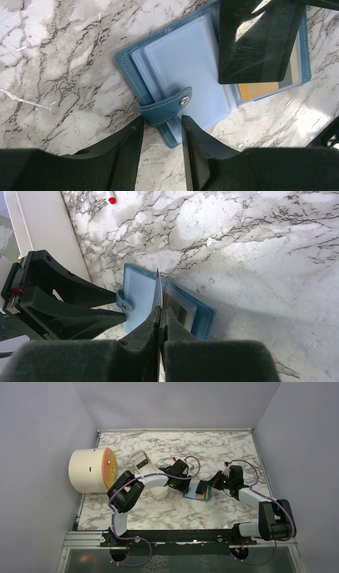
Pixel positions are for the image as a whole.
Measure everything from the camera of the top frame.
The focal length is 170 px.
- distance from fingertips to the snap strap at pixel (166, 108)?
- 21 mm
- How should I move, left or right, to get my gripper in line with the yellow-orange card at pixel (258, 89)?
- right
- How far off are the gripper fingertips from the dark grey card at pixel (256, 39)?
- 98 mm
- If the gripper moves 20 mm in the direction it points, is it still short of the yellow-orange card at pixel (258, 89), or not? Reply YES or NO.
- YES
